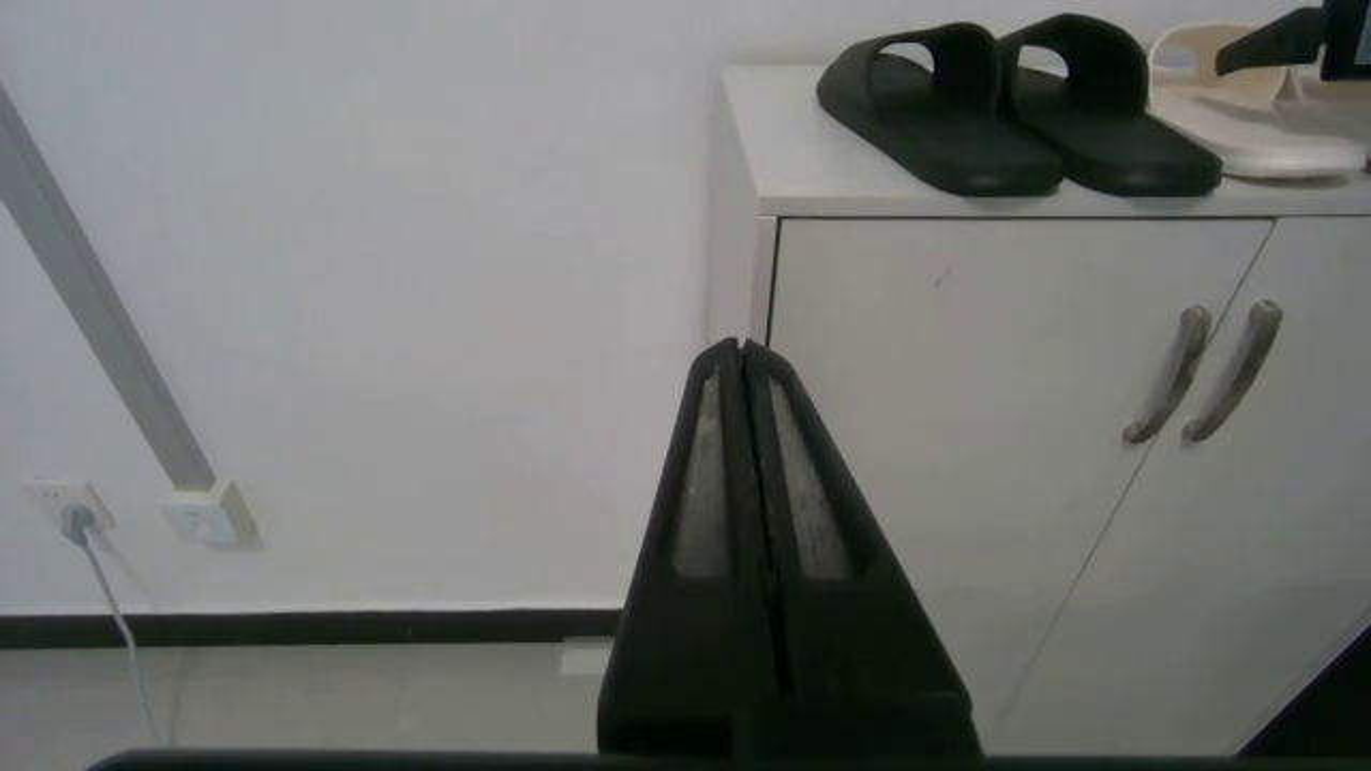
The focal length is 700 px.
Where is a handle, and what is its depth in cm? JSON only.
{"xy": [1264, 318], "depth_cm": 34.6}
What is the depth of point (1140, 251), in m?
0.326
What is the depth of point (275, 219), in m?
0.582
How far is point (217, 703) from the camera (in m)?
0.861
